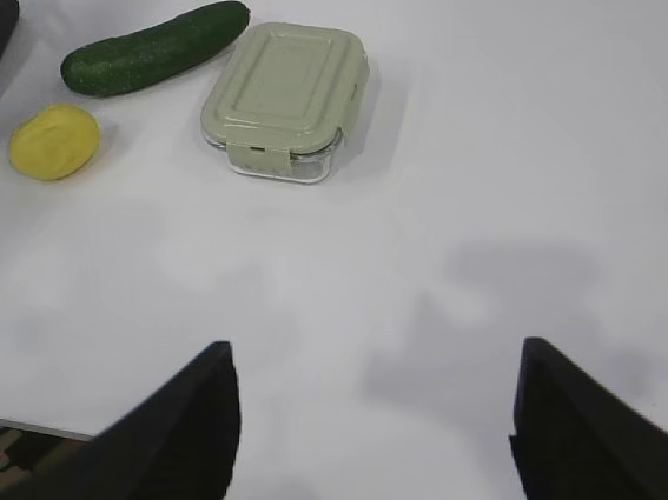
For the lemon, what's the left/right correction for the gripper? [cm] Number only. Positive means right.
-23
